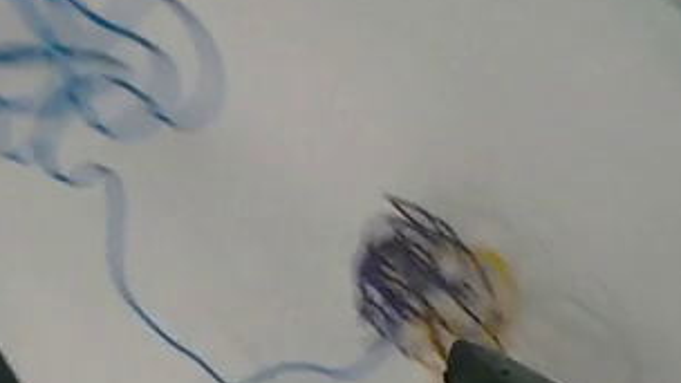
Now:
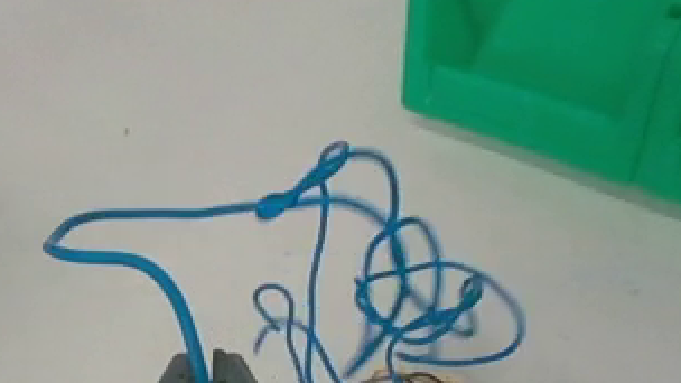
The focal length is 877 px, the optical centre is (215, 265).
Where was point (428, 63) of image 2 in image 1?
out of view
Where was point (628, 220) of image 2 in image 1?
out of view
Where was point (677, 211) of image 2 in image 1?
out of view
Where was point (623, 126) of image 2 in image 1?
out of view
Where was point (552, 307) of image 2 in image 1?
out of view
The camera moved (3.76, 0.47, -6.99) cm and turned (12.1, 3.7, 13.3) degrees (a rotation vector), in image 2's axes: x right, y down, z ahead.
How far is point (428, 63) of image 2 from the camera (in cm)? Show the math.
Match in image 1: out of view, so can't triangulate
Depth ≈ 42.5 cm
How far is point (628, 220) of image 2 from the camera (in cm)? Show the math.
Match in image 1: out of view, so can't triangulate
Depth ≈ 40.1 cm
